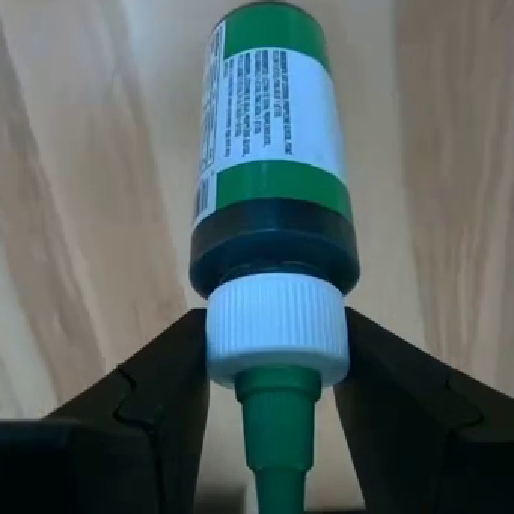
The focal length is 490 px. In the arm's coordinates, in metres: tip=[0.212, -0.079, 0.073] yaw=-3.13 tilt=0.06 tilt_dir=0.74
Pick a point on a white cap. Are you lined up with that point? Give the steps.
White cap: at (275, 312)
Where the gripper would land: (274, 333)
Error right in the picture ≈ -0.001 m
Error up in the picture ≈ 0.017 m
Picture right, in the arm's axes = (cos(yaw), sin(yaw)) = (cos(-3.13), sin(-3.13)) = (-1.000, -0.012)
Picture up, in the arm's axes = (-sin(yaw), cos(yaw)) = (0.012, -1.000)
Move = error right × picture right + error up × picture up = -0.001 × (-1.000, -0.012) + 0.017 × (0.012, -1.000) = (0.001, -0.017) m
Goal = tip + move = (0.212, -0.079) + (0.001, -0.017) = (0.213, -0.096) m
Distance to move = √(0.001² + (-0.017)²) = 0.017 m
Lined up (within 0.02 m)? 0.017 < 0.02, so yes
